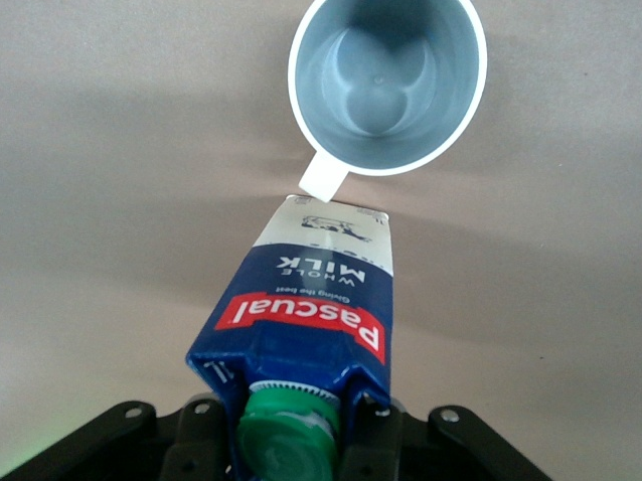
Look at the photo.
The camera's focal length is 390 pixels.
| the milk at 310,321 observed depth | 12.3cm |
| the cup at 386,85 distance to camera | 24.3cm |
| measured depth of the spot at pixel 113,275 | 32.2cm |
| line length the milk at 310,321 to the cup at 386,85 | 17.7cm |
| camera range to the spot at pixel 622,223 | 26.0cm |
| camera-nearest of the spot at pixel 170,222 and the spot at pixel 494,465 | The spot at pixel 494,465 |
